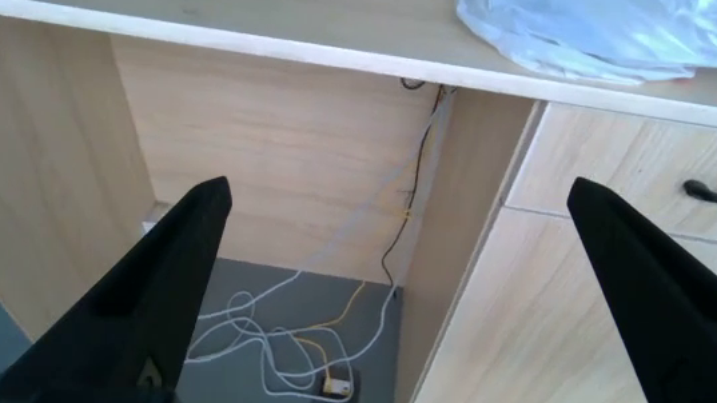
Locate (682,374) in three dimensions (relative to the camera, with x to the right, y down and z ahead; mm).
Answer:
(62, 33, 81)

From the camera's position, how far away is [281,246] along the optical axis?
1285 mm

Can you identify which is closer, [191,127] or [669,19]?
[669,19]

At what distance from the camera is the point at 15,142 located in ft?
2.424

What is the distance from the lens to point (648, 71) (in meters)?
0.351

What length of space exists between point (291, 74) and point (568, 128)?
0.638 m

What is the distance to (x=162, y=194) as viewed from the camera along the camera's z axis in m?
1.178

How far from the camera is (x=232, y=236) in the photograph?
128.1cm

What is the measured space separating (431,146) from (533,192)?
539 mm

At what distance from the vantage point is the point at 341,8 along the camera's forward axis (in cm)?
44.4

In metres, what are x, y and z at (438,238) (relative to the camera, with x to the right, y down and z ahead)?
(0.150, 0.069, 0.808)

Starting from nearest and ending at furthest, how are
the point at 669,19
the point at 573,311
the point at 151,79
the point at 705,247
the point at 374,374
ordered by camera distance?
1. the point at 669,19
2. the point at 705,247
3. the point at 573,311
4. the point at 151,79
5. the point at 374,374

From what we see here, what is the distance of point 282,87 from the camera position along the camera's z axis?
92.9cm

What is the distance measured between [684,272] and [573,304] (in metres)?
0.536

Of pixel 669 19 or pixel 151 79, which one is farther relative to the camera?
pixel 151 79

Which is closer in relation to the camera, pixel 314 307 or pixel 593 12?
pixel 593 12

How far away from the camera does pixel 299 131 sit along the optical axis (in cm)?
99.9

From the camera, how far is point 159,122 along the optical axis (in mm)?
1019

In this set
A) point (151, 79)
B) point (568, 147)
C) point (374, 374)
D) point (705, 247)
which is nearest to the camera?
point (568, 147)

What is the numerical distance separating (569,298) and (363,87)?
566 millimetres

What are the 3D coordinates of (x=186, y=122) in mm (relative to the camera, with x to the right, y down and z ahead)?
(-390, -180, 1012)

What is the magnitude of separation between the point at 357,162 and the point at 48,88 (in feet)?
1.995

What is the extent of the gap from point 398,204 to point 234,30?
2.579ft
